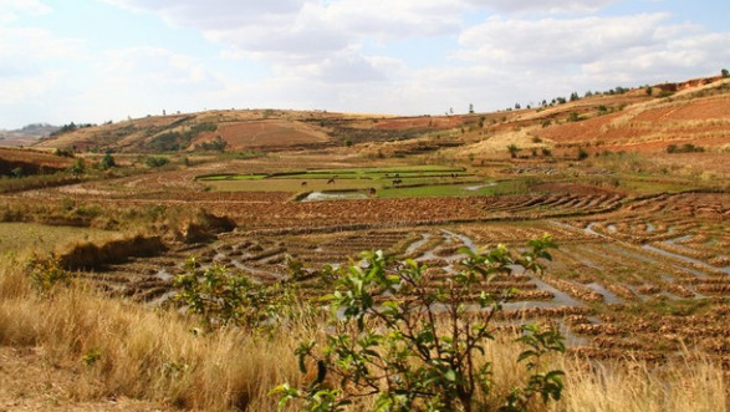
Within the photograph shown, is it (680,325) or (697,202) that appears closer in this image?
(680,325)

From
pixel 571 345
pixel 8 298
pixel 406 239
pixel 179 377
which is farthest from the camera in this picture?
pixel 406 239

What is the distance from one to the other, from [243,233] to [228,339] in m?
19.6

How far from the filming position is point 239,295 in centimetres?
711

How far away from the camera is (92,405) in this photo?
4221 millimetres

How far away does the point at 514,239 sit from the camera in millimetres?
21831

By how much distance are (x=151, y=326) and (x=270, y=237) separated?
18456 mm

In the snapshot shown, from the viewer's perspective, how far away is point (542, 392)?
11.2 ft

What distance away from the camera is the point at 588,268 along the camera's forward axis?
56.9ft

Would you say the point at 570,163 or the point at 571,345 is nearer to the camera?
the point at 571,345

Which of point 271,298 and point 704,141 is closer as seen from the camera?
point 271,298

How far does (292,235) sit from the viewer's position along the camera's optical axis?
2468 cm

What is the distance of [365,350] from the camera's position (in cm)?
345

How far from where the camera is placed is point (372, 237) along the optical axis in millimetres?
23640

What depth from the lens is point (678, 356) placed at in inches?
404

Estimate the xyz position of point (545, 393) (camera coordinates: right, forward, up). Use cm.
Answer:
(111, 340, -115)

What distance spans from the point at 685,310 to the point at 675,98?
183 ft

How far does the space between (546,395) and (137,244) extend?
2009 centimetres

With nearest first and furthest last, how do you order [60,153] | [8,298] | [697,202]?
1. [8,298]
2. [697,202]
3. [60,153]

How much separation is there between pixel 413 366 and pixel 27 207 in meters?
27.8

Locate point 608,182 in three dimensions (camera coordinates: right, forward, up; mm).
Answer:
(15837, 35937, 1534)

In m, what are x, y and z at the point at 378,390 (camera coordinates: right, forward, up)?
(0.09, 3.63, -1.20)

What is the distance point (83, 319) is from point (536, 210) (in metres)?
25.3
